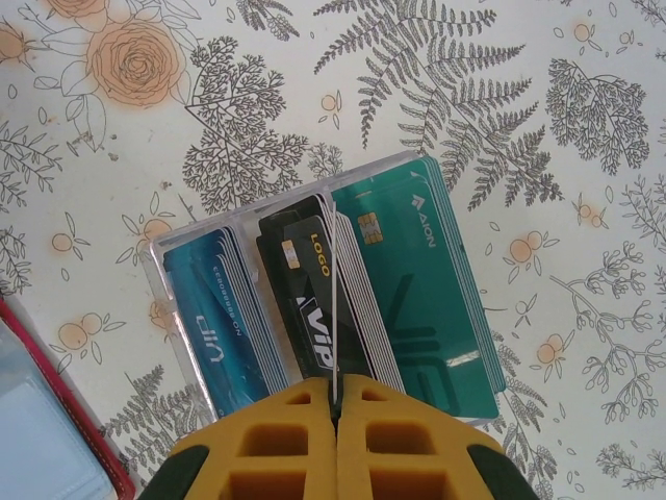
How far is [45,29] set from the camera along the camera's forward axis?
0.18 m

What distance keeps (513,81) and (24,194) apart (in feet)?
0.80

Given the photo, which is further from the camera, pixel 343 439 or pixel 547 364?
pixel 547 364

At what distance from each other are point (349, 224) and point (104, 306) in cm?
12.8

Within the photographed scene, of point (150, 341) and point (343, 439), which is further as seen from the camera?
point (150, 341)

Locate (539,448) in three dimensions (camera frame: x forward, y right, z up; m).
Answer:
(0.222, 0.112, -0.109)

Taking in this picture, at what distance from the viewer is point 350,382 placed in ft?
0.28

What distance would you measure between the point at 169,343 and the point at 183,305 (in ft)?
0.09

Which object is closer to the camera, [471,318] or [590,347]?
[471,318]

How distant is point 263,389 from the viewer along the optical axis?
152 millimetres

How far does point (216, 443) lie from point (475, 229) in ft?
0.59

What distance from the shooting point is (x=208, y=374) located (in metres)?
0.18

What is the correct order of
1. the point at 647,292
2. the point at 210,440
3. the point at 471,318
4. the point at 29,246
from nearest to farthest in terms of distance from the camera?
the point at 210,440
the point at 471,318
the point at 29,246
the point at 647,292

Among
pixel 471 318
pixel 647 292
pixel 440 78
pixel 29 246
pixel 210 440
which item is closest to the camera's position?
pixel 210 440

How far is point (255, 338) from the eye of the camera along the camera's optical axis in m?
0.15

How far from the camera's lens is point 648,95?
0.23m

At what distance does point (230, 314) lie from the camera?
0.15 m

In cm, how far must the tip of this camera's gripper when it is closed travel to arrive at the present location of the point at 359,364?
4.6

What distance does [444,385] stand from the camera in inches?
5.77

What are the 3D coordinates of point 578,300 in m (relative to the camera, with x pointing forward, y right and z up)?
(0.223, 0.134, -0.028)

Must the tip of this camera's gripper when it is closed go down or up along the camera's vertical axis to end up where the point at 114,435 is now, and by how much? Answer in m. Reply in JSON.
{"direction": "down", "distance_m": 0.054}

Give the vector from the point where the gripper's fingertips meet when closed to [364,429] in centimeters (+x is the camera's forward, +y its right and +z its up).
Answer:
(-2.5, 0.5, 0.4)

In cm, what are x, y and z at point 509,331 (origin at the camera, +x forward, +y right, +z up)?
(21.8, 9.3, -4.4)

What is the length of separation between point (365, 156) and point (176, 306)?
11.5cm

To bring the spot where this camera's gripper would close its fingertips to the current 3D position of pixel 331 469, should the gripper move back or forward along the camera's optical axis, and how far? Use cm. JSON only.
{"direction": "back", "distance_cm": 3.5}

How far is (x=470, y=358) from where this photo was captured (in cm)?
14.0

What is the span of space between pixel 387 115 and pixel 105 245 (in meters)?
0.15
